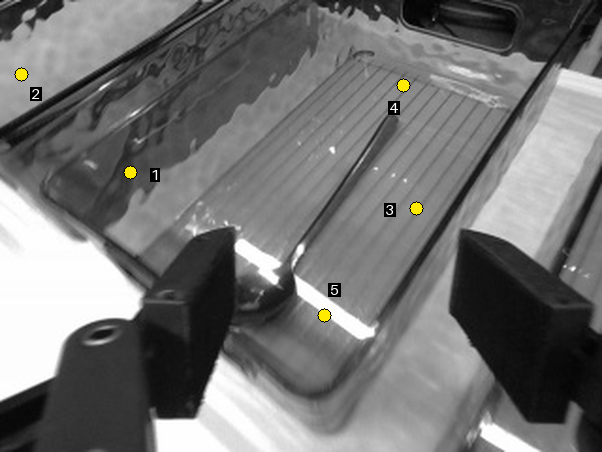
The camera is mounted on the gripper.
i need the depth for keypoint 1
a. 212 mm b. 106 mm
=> a. 212 mm
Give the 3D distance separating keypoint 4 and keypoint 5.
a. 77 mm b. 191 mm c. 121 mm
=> b. 191 mm
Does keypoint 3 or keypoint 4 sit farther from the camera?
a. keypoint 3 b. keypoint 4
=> b. keypoint 4
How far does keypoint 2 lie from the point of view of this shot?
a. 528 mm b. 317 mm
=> b. 317 mm
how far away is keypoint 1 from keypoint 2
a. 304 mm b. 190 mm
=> b. 190 mm
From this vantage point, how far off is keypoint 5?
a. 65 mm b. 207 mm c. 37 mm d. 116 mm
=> b. 207 mm
